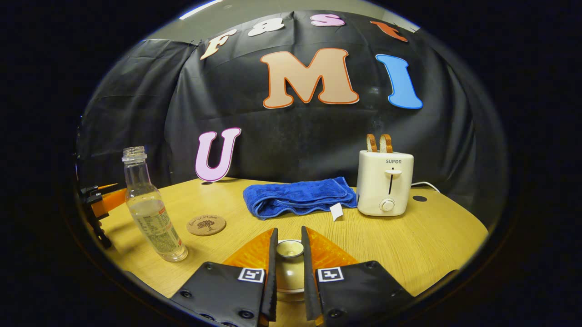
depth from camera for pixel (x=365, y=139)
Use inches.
Maybe 20.4 inches.
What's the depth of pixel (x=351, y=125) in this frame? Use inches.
It's 20.2 inches away.
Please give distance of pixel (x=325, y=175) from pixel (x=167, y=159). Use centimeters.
Approximately 105.8 centimeters.
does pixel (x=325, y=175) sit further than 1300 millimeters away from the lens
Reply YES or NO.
NO
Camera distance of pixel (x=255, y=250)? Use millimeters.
It's 96 millimeters away.
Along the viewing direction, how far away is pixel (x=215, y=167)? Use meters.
The camera is 0.680 meters from pixel (x=215, y=167).
